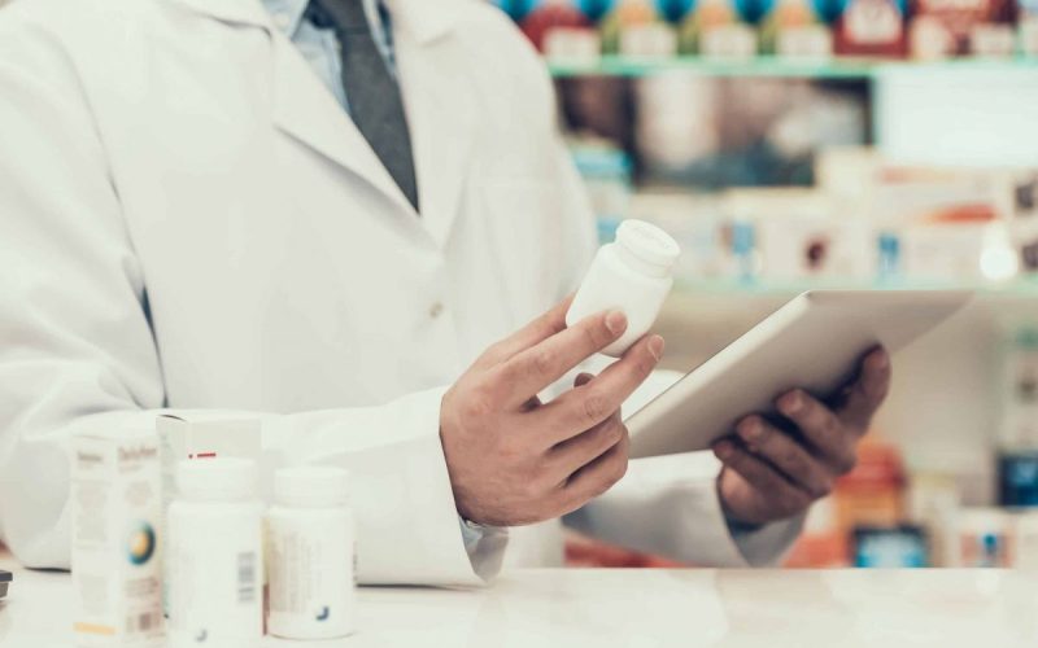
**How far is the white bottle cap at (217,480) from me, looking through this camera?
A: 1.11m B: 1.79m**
A: 1.11m

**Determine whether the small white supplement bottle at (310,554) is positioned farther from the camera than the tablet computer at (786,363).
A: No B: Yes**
A: No

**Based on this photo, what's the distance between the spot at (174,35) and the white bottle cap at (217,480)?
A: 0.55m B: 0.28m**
A: 0.55m

